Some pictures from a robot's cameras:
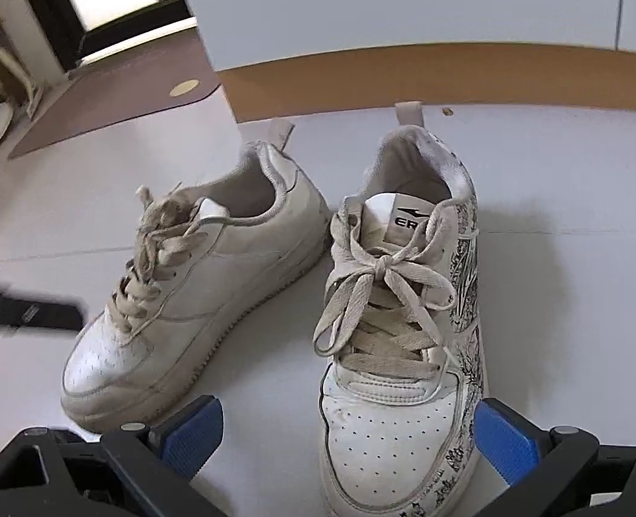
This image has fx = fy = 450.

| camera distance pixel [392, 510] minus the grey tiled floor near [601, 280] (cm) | -11.0 |
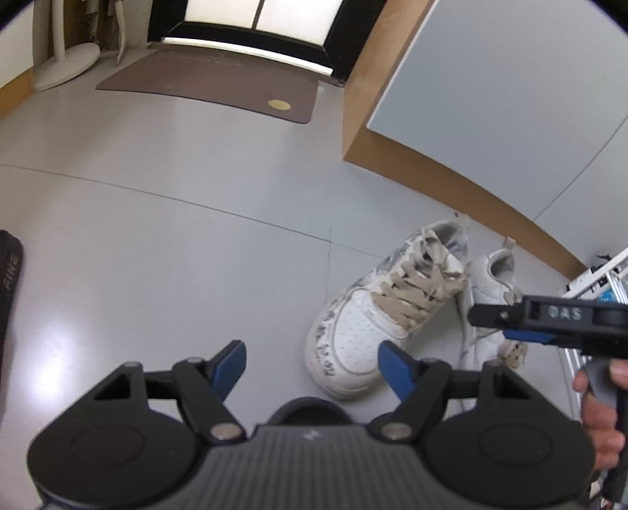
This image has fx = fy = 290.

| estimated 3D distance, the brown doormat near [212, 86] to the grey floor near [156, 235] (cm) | 50.9 |
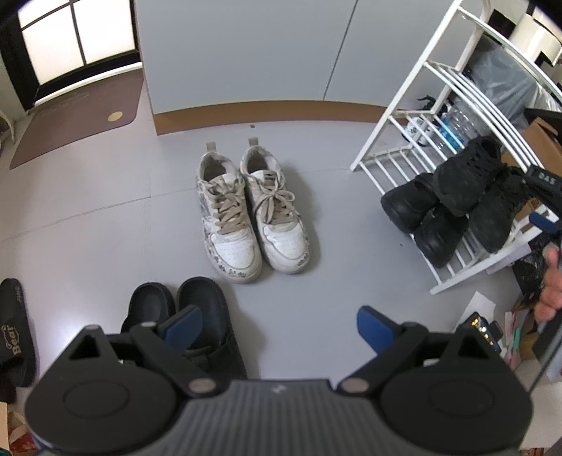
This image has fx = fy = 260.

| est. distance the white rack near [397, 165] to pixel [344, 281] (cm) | 41.8 |
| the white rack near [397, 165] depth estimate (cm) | 70.8 |
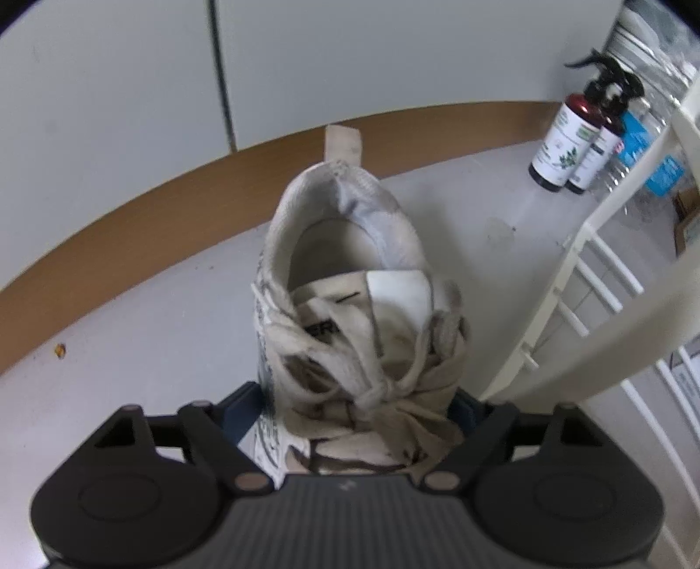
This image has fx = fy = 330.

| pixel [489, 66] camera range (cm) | 22.8 |
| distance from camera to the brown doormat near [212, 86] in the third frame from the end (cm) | 60.7 |
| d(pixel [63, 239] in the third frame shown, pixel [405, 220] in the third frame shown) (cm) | 84.2 |
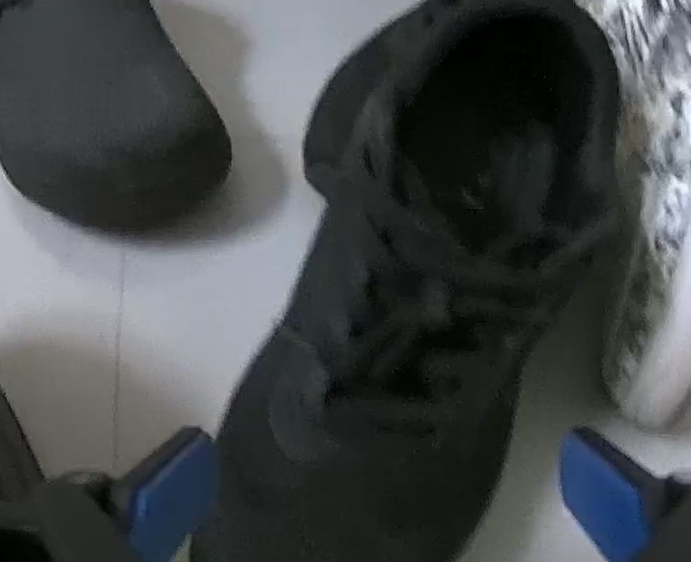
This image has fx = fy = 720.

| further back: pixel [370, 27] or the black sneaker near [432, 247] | pixel [370, 27] |
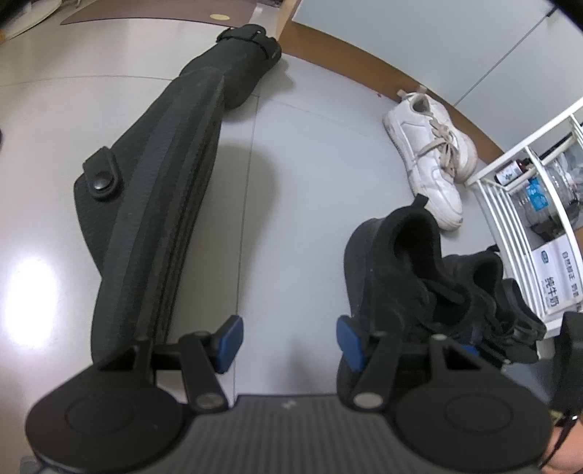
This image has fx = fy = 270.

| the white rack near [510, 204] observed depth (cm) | 61.4 |
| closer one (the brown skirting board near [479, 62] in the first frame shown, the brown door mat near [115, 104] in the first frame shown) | brown skirting board |
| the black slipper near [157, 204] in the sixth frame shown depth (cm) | 16.2 |
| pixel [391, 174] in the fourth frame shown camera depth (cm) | 32.9 |
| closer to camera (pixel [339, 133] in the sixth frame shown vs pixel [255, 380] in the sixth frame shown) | pixel [255, 380] in the sixth frame shown |
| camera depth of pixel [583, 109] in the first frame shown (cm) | 48.4 |
